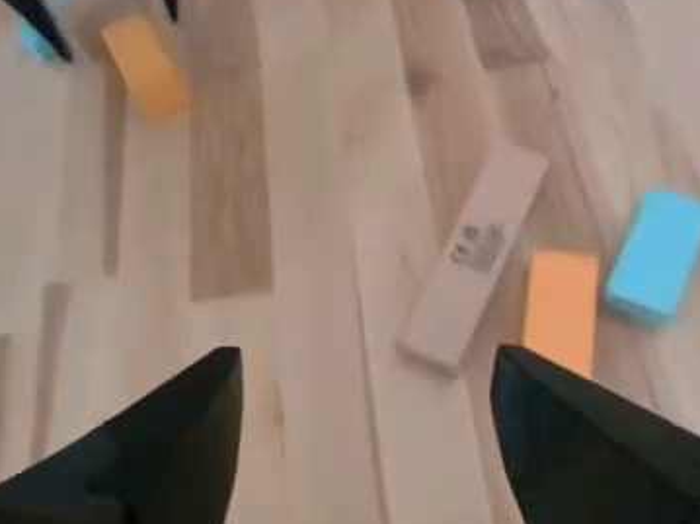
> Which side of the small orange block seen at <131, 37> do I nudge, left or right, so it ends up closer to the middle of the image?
Left.
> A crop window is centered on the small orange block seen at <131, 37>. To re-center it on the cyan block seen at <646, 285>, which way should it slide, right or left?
Right.
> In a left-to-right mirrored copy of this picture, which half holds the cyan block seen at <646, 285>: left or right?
Left.
